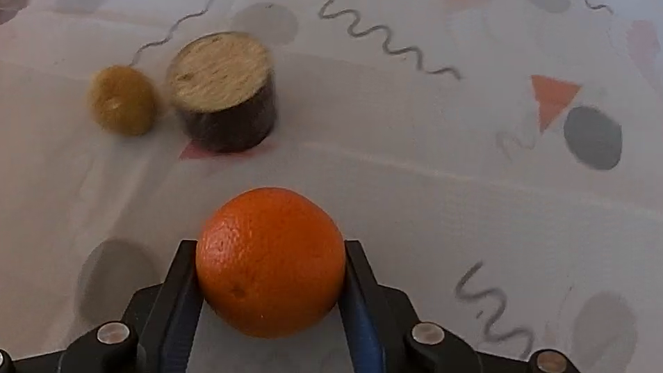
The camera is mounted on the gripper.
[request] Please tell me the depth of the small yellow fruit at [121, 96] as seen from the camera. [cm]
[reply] In camera coordinates, the small yellow fruit at [121, 96] has a depth of 14.1 centimeters.
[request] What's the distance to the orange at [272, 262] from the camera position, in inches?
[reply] Relative to the camera, the orange at [272, 262] sits at a depth of 3.7 inches.
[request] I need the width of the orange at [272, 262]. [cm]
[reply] A grasp on the orange at [272, 262] requires a jaw opening of about 3.7 centimeters.
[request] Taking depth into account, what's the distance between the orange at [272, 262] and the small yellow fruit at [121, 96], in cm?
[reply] In the real scene, the orange at [272, 262] and the small yellow fruit at [121, 96] are separated by 8.2 centimeters, point to point.
